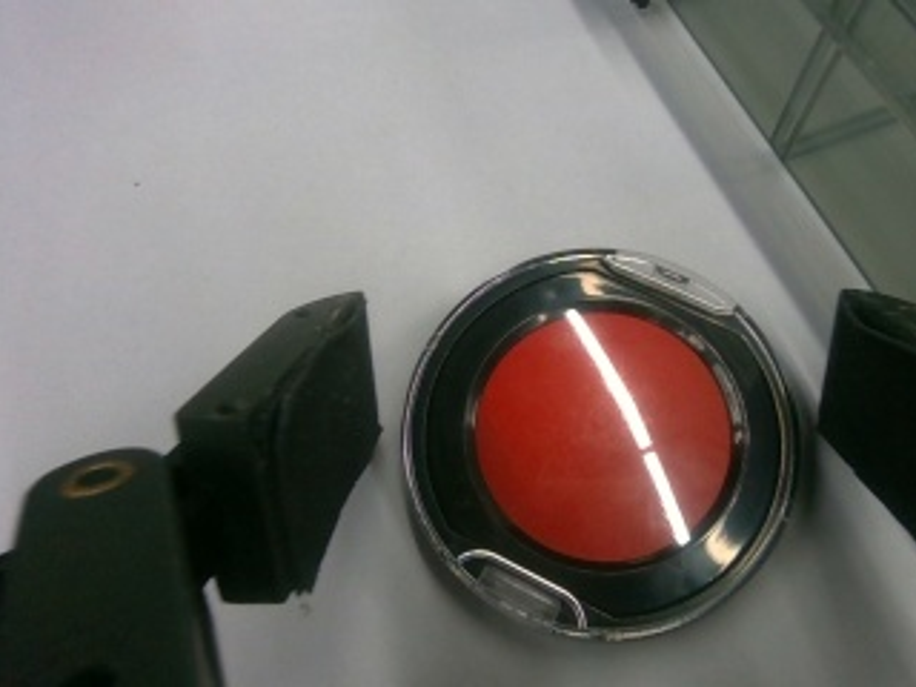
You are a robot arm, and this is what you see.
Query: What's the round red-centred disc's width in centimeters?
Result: 3.7 cm
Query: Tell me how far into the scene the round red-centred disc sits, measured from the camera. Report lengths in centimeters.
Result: 9.0 cm
